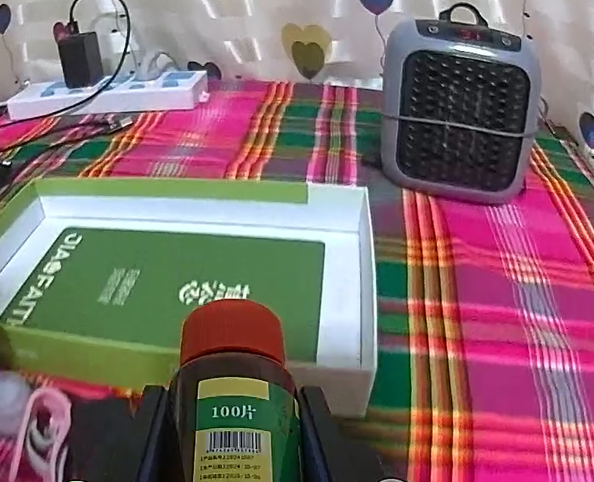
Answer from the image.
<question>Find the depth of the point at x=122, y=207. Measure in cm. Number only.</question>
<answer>32.4</answer>
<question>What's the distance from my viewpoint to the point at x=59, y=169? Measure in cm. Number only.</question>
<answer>39.6</answer>
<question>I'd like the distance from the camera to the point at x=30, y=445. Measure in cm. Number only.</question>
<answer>16.6</answer>
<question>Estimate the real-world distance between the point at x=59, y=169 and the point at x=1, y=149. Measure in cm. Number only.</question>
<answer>12.5</answer>
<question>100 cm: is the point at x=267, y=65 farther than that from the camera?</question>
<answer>No.</answer>
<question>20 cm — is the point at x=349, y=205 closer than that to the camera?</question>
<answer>No.</answer>
